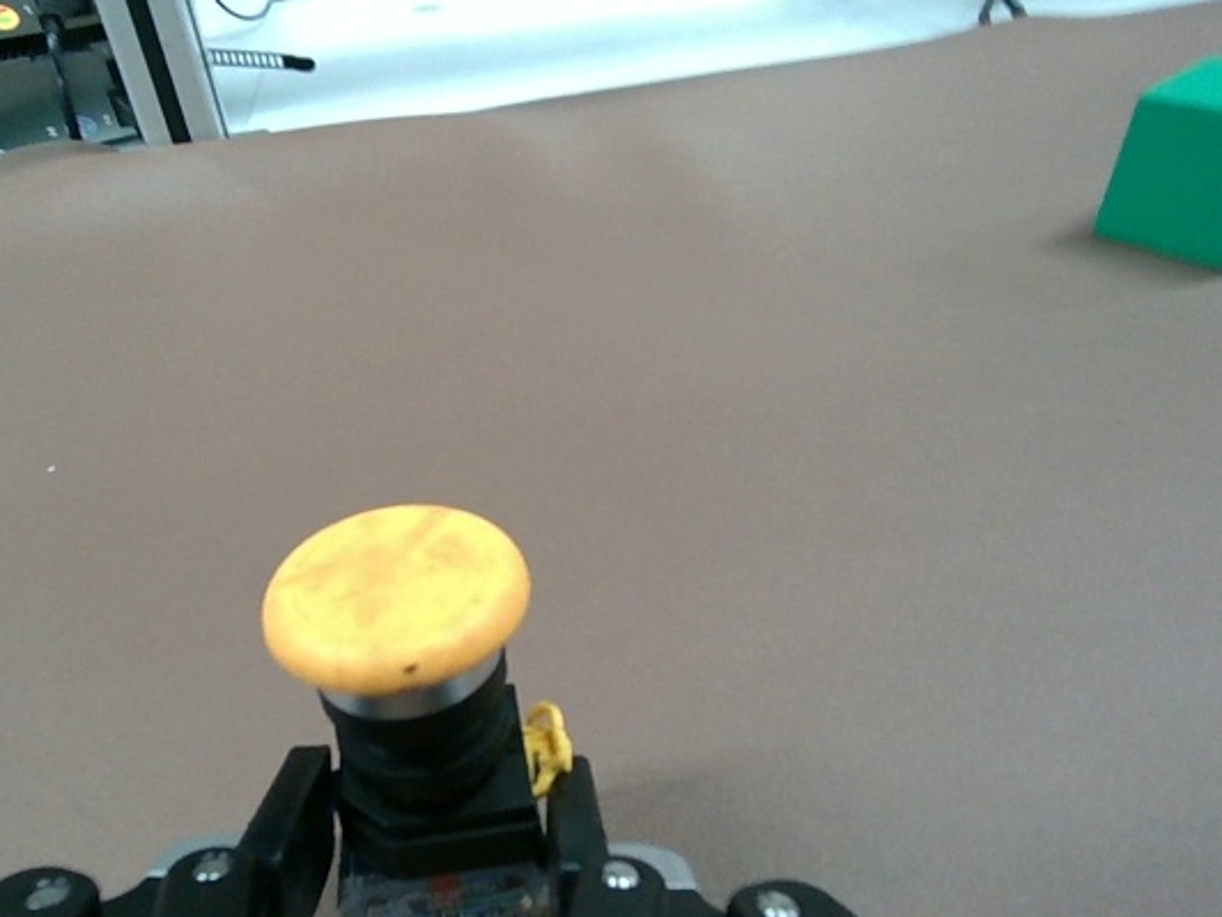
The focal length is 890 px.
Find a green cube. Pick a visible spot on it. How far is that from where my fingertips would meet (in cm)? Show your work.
Where the fingertips would meet: pixel (438, 847), depth ~ 16.4 cm
Green cube: pixel (1163, 201), depth ~ 30.7 cm
Forward = object depth - fingertip depth = 30.7 - 16.4 = 14.3 cm
Right of the fingertips ~ 24.3 cm
Down from the fingertips ~ -17.0 cm
Distance = sqrt(forward**2 + right**2 + down**2) = sqrt(14.3**2 + 24.3**2 + (-17.0)**2) = 32.9 cm
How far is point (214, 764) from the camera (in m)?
0.194
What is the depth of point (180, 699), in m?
0.209
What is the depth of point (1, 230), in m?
0.449
